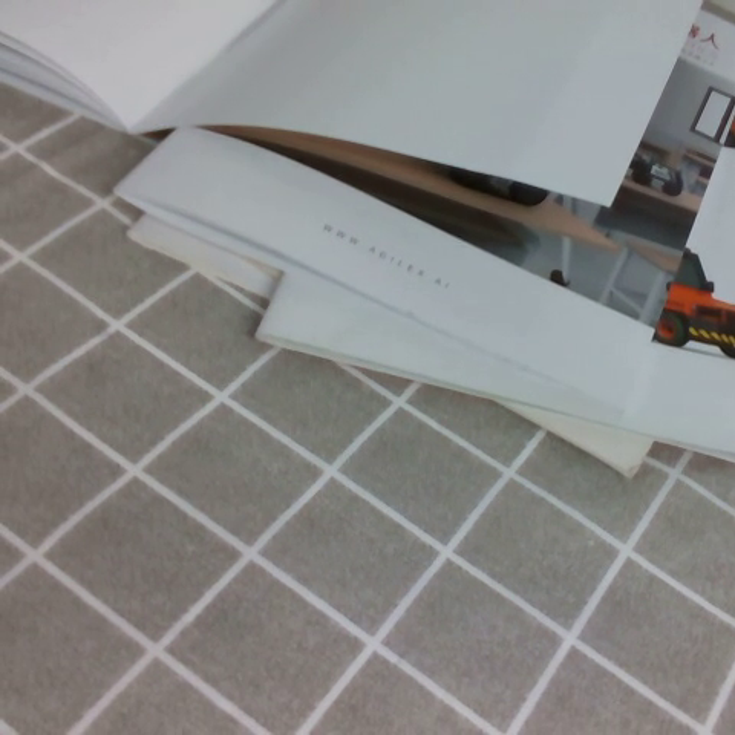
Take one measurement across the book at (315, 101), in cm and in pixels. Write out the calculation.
Physical size: about 25.3 cm
Edges: (52, 101), (656, 101)
Size in pixels = 656 - 52 = 604 px
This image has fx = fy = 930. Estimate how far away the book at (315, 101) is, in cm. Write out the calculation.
Depth = focal length * physical size / size in pixels = 930 * 25.3 / 604 = 39.0 cm
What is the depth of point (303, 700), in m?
0.274
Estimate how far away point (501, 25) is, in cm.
40.5
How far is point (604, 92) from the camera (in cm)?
38.7
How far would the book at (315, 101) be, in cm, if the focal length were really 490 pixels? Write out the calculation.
Depth = focal length * physical size / size in pixels = 490 * 25.3 / 604 = 20.5 cm
